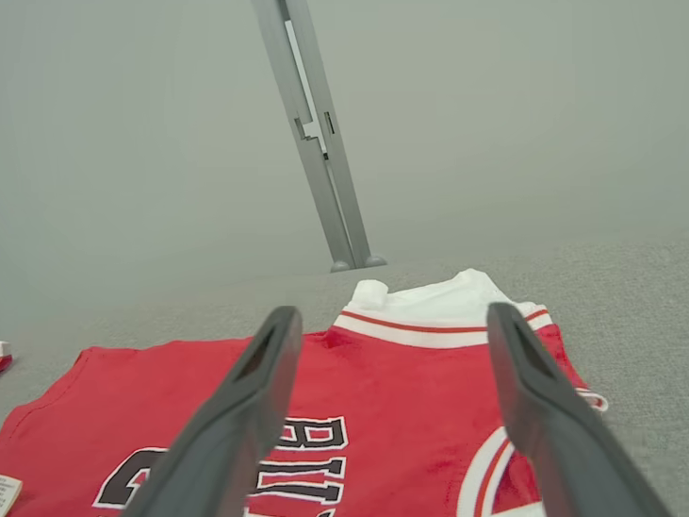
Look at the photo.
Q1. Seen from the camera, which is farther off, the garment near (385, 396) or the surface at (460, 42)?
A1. The surface at (460, 42)

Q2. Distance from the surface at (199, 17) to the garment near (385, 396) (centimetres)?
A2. 69.1 centimetres

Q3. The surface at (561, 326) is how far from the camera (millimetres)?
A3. 316 millimetres

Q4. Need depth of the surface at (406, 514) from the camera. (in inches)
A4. 8.4 inches

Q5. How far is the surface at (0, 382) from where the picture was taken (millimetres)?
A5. 478 millimetres

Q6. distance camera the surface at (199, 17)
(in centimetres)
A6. 74.3 centimetres

